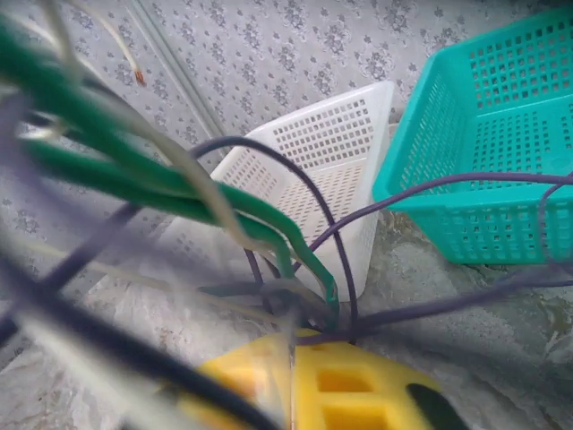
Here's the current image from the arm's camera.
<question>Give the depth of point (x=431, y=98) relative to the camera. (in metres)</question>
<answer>0.42 metres</answer>
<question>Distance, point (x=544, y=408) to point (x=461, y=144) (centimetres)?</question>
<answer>32 centimetres</answer>
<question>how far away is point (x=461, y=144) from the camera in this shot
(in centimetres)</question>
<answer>45 centimetres</answer>
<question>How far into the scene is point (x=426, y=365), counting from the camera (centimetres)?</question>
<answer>27 centimetres</answer>
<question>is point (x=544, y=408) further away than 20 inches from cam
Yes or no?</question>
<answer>No</answer>
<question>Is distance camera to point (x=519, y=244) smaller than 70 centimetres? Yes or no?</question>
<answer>Yes</answer>
